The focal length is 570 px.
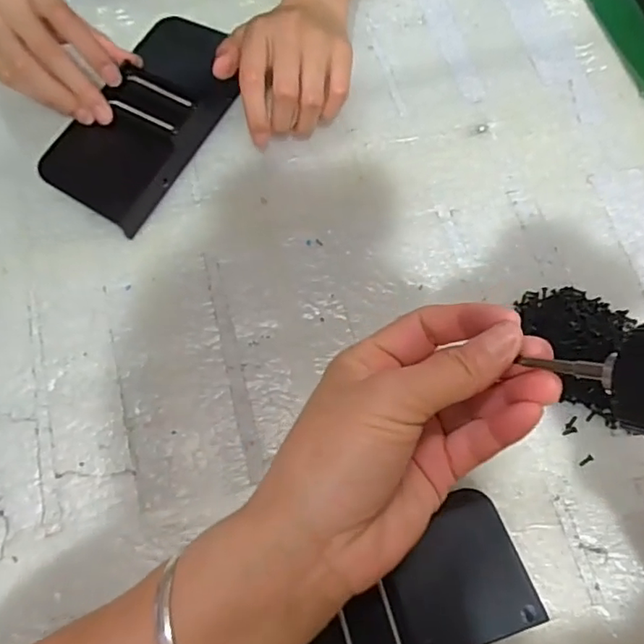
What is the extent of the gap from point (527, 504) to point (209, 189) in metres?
0.277

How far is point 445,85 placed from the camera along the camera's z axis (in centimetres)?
41.6

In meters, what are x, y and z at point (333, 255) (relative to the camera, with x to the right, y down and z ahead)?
(0.008, -0.042, 0.362)

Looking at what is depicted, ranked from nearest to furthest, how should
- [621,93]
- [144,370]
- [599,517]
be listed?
[599,517]
[144,370]
[621,93]

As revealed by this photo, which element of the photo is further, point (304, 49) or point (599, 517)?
point (304, 49)

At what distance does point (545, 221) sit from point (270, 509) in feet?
0.895

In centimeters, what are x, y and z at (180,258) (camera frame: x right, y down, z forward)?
(-8.9, -4.0, 36.5)

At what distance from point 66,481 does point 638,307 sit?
1.149 feet

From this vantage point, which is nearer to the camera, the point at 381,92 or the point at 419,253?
the point at 419,253

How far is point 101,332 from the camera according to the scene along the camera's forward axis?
1.138 feet

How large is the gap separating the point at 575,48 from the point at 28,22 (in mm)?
369

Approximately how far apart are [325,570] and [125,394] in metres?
0.188

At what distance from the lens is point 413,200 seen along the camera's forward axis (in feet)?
1.240

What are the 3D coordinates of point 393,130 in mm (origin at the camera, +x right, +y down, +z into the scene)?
(51, -133, 402)

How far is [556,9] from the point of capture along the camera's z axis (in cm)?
43.9

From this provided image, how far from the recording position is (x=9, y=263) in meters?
0.368

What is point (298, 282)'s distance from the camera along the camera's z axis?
1.164 feet

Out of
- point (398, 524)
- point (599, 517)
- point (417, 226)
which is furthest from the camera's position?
point (417, 226)

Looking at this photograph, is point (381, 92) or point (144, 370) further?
point (381, 92)

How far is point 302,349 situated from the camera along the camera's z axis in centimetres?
33.9

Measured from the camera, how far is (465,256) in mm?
361

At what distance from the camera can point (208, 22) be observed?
42.7cm

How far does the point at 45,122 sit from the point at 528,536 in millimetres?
413
